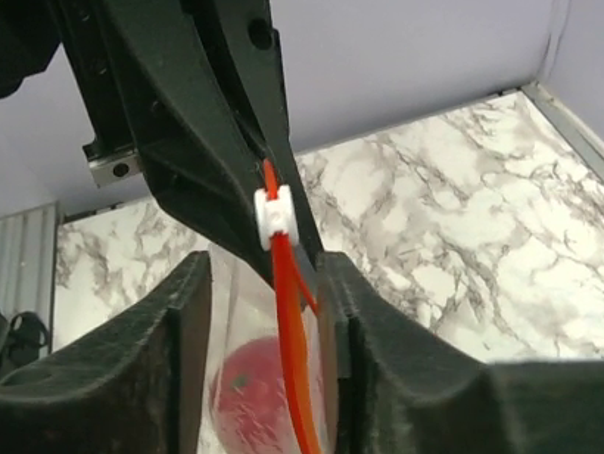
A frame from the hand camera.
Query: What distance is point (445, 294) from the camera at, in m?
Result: Around 0.658 meters
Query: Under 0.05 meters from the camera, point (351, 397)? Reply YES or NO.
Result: NO
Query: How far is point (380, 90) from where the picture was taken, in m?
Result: Around 0.826 meters
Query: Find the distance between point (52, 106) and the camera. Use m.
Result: Around 0.727 meters
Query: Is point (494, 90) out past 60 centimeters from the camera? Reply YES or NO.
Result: YES
